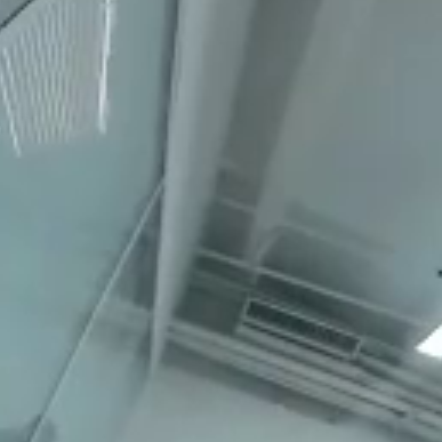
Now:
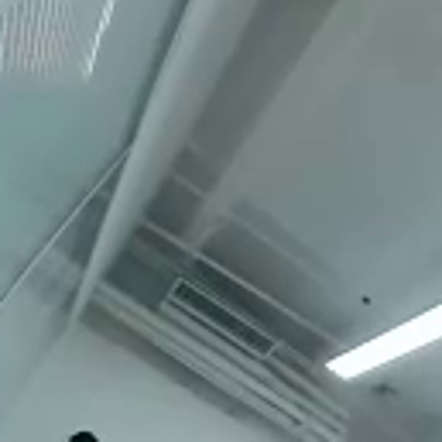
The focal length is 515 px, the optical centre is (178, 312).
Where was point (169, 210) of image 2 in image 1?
[222, 234]
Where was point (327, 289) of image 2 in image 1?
[398, 272]
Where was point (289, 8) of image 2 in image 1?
[282, 4]
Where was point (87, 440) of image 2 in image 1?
out of view
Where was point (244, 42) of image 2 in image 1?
[249, 50]
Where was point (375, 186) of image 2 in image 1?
[418, 156]
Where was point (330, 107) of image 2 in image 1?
[351, 90]
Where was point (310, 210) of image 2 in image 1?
[360, 198]
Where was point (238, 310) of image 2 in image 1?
[314, 315]
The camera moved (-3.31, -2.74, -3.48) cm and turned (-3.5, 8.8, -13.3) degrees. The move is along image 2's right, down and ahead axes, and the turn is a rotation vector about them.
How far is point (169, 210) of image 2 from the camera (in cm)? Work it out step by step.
Same point in image 1: (222, 234)
Lens distortion: small
Corrected for the turn = (222, 234) rotated by (3.5, -8.8, 13.3) degrees = (164, 205)
Disparity in x = 164 - 169 = -5 px, too small to triangulate
Depth by eye ≈ 365.2 cm
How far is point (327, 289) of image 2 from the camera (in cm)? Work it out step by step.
Same point in image 1: (398, 272)
Lens distortion: too large to triangulate
Depth by eye ≈ 345.9 cm
